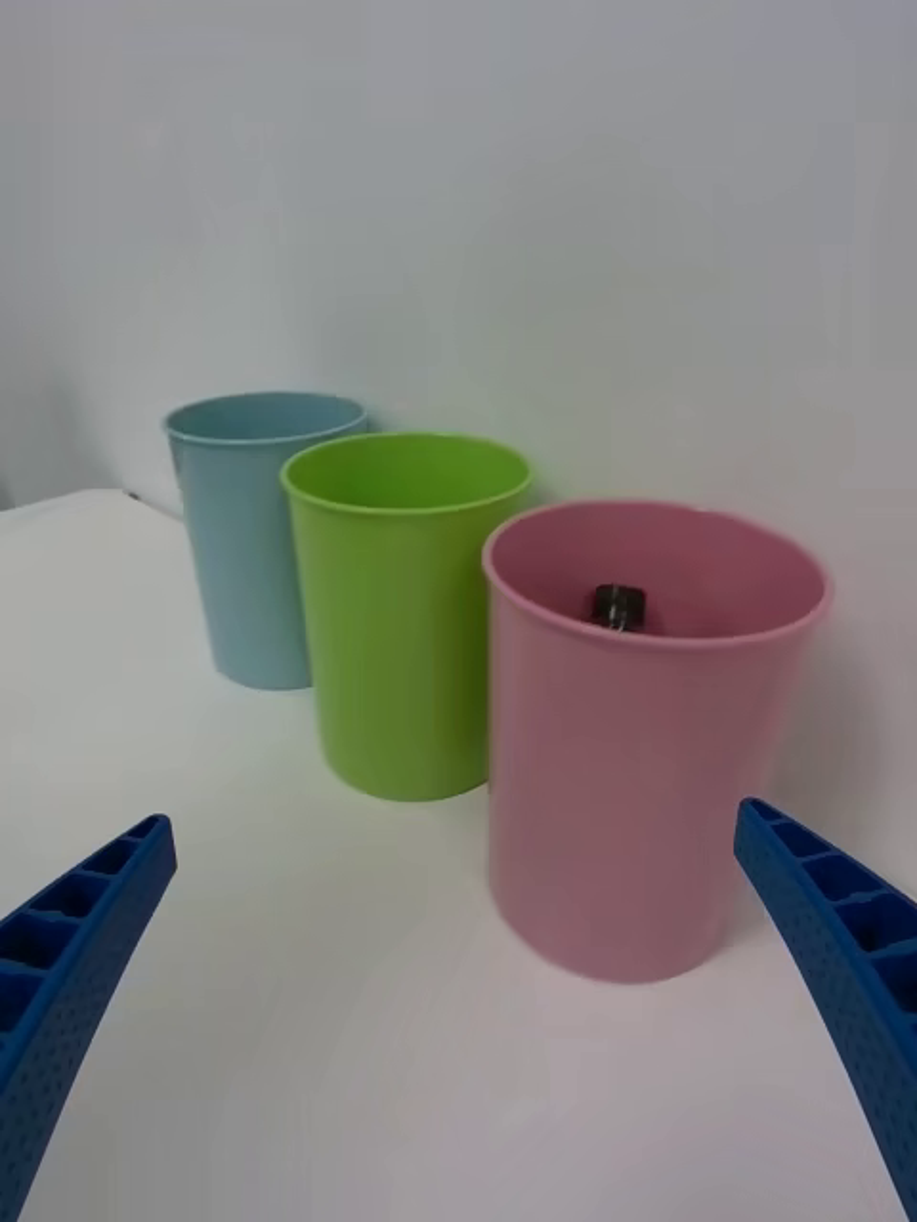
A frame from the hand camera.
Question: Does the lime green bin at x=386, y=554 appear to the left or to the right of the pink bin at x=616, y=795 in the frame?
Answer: Left.

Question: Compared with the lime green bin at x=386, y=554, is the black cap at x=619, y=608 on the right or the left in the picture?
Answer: Right.

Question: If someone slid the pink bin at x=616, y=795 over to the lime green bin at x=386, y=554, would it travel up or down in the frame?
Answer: Up.

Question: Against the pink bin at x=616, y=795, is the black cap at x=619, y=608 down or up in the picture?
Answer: Up.

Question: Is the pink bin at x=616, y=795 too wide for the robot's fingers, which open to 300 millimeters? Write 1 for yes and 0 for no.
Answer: 0

